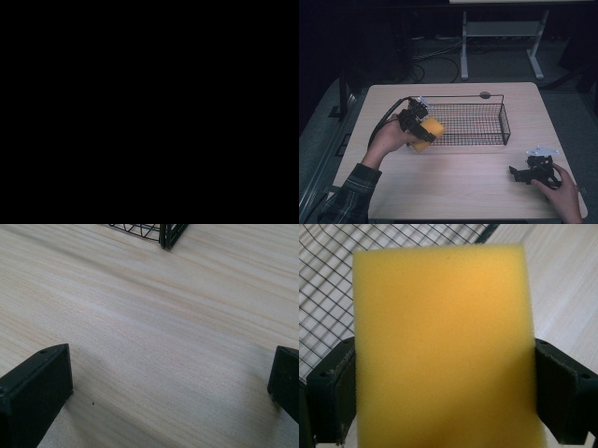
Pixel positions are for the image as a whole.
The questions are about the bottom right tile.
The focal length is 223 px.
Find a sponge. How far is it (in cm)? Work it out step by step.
Pixel: (443, 350)
Endpoints: (356, 355), (533, 350)
Apparent size = sqrt((533 - 356)^2 + (355 - 350)^2) = 177 px
Physical size ≈ 6.5 cm
Depth = focal length * physical size / apparent size = 223 * 6.5 / 177 = 8.2 cm
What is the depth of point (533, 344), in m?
0.082
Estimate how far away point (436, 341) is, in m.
0.080
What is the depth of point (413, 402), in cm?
7.8
